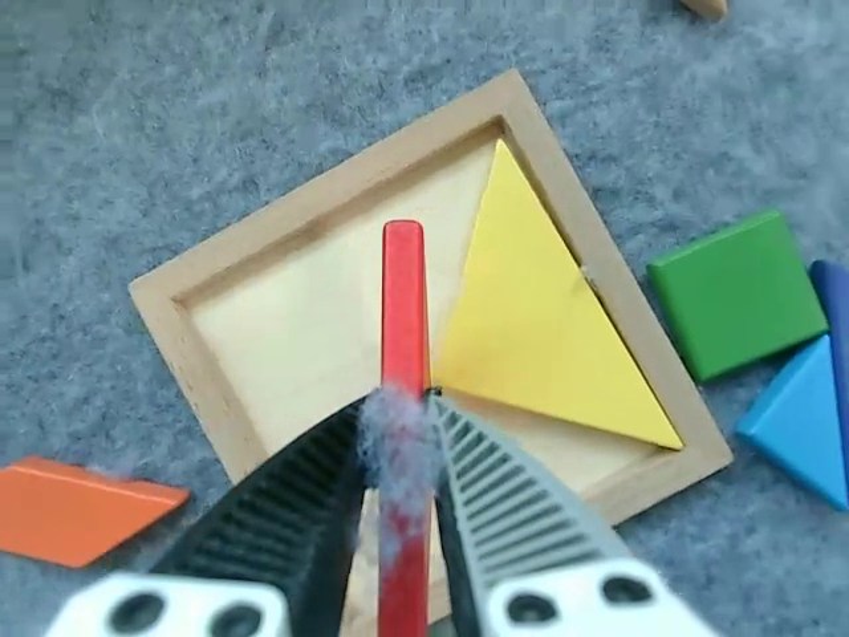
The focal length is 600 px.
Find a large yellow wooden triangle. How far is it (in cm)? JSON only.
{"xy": [532, 344], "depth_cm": 15.7}
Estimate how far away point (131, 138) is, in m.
0.17
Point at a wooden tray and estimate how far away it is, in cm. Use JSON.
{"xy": [263, 317], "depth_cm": 16.8}
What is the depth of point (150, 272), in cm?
16.2
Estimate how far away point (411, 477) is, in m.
0.11
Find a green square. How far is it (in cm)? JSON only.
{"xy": [738, 297], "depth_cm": 15.6}
